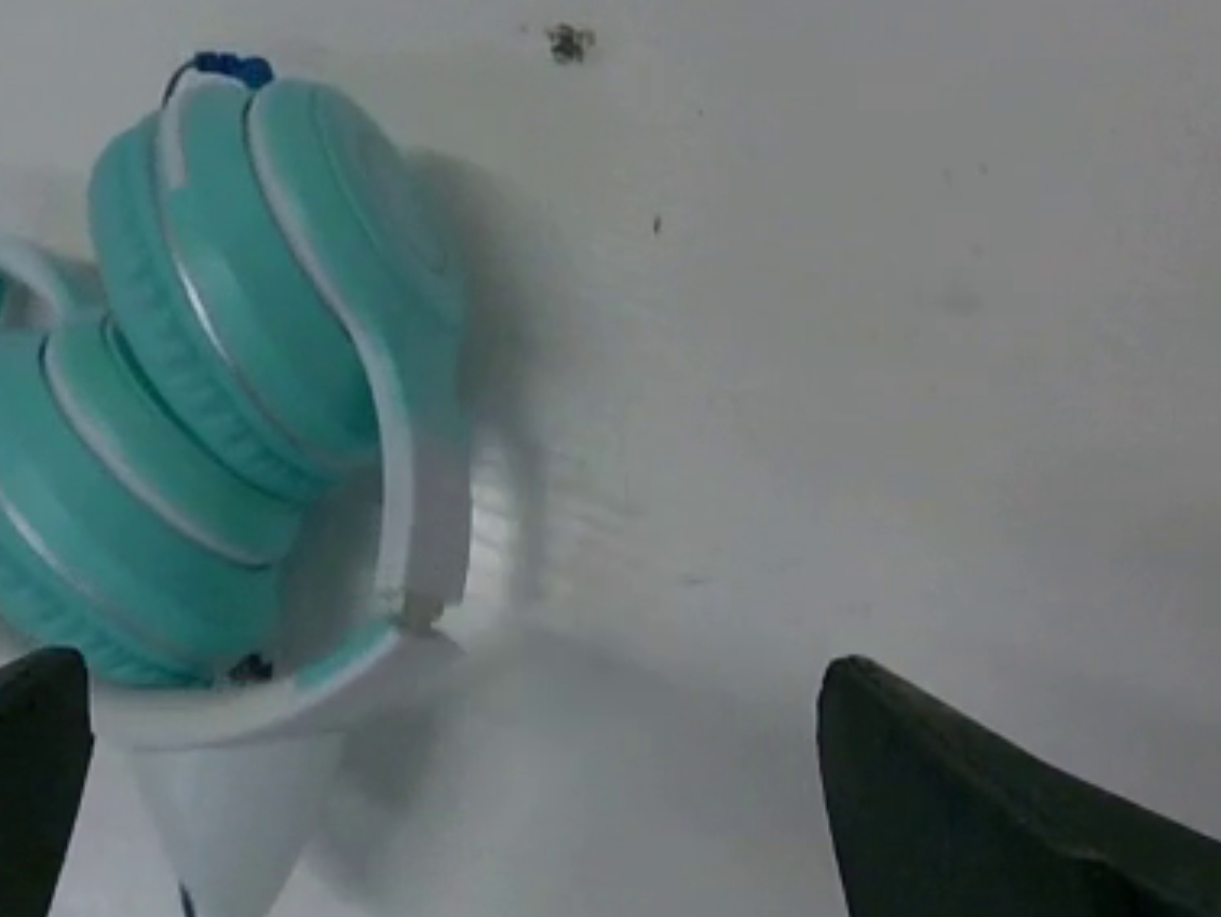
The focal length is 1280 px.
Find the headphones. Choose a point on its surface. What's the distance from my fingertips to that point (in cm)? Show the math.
Where the fingertips would meet: pixel (448, 679), depth ≈ 14.9 cm
Headphones: pixel (121, 442), depth ≈ 24.4 cm
Forward = object depth - fingertip depth = 24.4 - 14.9 = 9.5 cm
Right of the fingertips ≈ -6.7 cm
Down from the fingertips ≈ -3.3 cm
Total distance = √(forward² + right² + down²) = √(9.5² + (-6.7)² + (-3.3)²) = 12.1 cm
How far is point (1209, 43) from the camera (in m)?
0.27
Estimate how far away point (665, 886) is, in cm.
29.0
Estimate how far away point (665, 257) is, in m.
0.29
